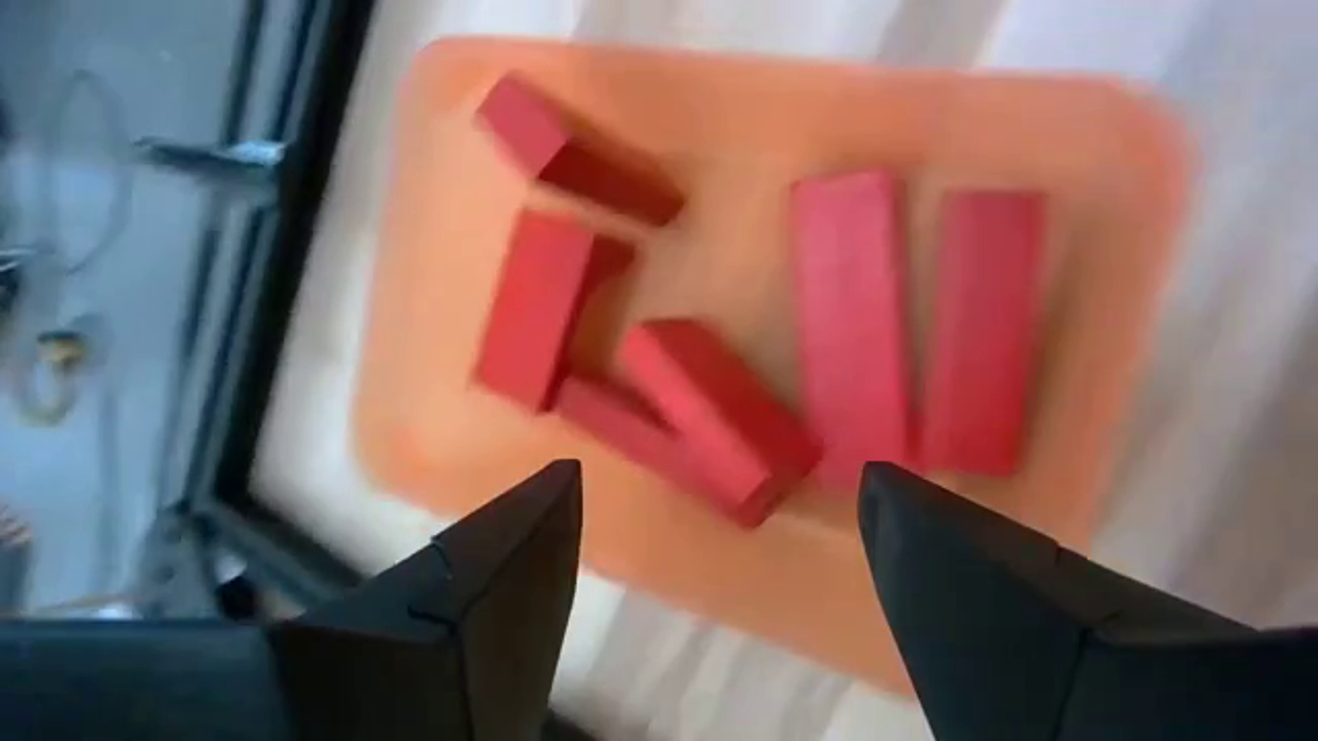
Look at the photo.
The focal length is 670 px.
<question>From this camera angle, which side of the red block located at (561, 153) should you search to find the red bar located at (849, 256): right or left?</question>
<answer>Right</answer>
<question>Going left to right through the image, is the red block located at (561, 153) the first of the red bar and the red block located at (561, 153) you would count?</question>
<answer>Yes</answer>
